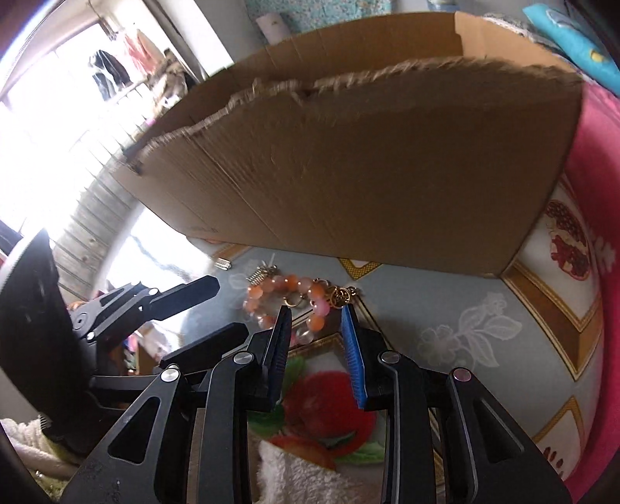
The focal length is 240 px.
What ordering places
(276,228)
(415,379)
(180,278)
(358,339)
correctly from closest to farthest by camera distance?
(415,379) → (358,339) → (276,228) → (180,278)

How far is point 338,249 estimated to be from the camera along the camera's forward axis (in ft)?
0.53

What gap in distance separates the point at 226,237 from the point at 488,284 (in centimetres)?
22.0

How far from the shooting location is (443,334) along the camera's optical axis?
0.12 m

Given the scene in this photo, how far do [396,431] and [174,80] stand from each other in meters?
2.33

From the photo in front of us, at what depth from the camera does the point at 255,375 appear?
0.242ft

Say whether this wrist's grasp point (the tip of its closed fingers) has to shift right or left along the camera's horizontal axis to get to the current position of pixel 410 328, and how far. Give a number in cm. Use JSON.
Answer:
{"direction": "right", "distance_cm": 5.5}

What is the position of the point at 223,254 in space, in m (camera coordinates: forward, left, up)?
(0.226, 0.095, 0.001)

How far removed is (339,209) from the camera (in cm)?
11.8

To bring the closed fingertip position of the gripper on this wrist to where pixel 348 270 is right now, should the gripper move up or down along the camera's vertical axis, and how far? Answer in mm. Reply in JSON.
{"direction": "up", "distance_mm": 25}

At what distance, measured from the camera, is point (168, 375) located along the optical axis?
2.49 inches

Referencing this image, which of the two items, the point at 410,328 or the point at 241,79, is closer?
the point at 410,328

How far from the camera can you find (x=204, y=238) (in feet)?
0.81

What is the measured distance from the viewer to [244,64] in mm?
248

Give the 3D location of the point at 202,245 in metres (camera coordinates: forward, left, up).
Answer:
(0.247, 0.130, 0.011)

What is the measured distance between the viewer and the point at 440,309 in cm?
13.0

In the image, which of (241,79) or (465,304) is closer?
(465,304)

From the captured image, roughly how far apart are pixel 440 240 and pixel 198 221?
0.653 ft

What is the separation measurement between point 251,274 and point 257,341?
0.11 metres

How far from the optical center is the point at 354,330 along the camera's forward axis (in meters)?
0.10

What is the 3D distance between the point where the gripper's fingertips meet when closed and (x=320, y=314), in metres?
0.02

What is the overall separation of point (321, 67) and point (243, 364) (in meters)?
0.32

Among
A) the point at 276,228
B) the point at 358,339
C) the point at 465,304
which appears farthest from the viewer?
the point at 276,228

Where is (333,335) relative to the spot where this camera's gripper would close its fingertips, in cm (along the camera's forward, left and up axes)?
(1.6, -0.9, -1.5)

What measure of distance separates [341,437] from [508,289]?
0.14 metres

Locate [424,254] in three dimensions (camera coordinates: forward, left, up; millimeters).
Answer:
(129, -62, 0)

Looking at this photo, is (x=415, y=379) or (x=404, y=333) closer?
(x=415, y=379)
